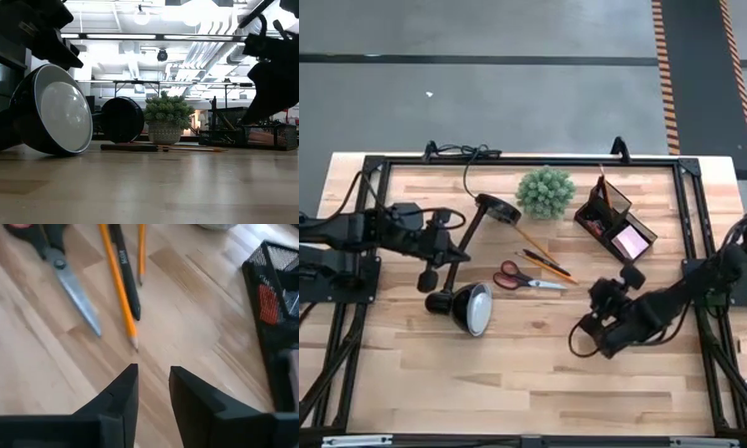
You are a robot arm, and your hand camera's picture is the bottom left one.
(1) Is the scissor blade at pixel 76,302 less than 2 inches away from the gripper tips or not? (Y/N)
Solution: N
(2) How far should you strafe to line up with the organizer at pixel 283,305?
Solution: 5.2 inches right
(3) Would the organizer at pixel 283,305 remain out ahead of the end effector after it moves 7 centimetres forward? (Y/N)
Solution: Y
